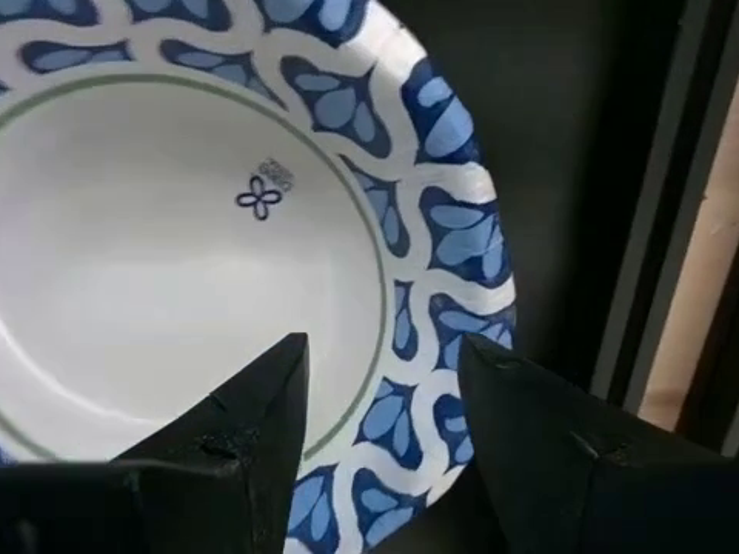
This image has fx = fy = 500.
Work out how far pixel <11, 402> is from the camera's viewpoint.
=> Approximately 15.2 cm.
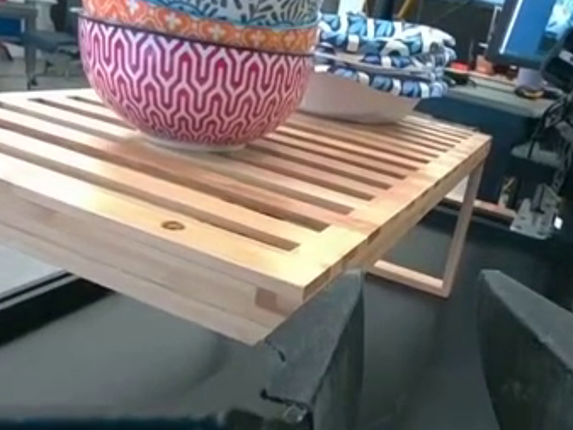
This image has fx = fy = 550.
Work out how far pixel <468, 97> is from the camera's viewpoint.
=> Approximately 129.1 cm.
